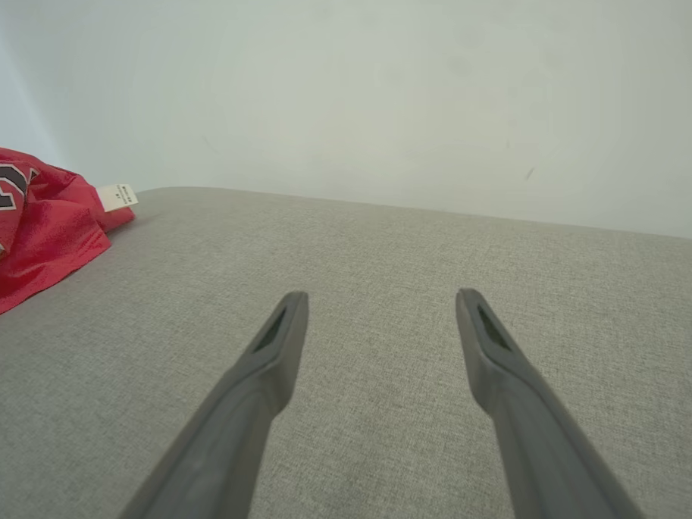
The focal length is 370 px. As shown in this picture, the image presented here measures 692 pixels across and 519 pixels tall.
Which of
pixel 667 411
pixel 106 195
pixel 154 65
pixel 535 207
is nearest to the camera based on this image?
pixel 667 411

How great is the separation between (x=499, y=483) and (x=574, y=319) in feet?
0.393

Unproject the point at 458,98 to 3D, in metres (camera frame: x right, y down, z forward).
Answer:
(0.150, -0.215, 0.496)

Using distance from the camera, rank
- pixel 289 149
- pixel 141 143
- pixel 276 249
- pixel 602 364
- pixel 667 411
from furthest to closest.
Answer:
pixel 141 143 > pixel 289 149 > pixel 276 249 > pixel 602 364 > pixel 667 411

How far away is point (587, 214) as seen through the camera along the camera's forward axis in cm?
46.6

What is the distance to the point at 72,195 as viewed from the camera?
410 millimetres

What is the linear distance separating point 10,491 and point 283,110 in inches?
23.21

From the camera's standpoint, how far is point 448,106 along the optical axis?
0.507 m

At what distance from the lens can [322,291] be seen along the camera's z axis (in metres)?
0.274

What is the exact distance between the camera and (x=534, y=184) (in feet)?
1.602

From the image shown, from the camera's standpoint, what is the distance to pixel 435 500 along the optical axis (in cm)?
14.0

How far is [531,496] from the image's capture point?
0.182 ft

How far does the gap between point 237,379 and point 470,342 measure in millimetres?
55

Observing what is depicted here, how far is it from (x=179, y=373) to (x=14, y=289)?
225 millimetres

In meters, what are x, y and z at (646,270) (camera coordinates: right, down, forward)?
(0.224, 0.007, 0.247)

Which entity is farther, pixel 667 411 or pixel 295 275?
pixel 295 275

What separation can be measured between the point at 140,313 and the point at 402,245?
0.210 m

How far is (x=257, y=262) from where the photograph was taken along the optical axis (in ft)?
1.067

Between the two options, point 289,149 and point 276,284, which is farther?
point 289,149

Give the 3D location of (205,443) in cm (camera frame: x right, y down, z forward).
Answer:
(-2.5, 3.2, 6.5)

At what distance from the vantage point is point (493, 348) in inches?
3.21

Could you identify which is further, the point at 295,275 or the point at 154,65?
the point at 154,65

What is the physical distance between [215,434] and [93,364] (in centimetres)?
22.9
